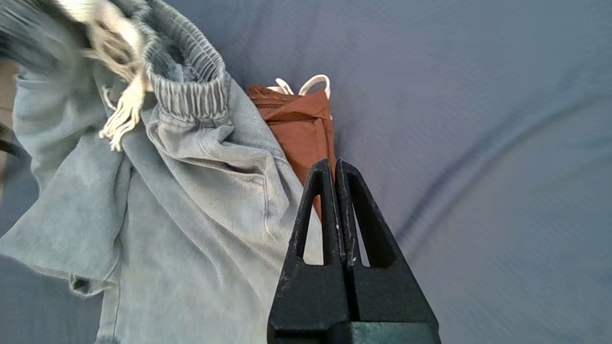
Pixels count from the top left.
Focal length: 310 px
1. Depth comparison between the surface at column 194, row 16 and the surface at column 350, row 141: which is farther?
The surface at column 194, row 16
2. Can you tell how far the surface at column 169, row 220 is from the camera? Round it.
14 inches
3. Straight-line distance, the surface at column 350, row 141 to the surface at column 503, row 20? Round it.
7 inches
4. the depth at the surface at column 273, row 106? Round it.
13 inches
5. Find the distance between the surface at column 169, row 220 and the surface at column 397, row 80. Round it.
12 inches
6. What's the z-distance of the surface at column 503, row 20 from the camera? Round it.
12 inches
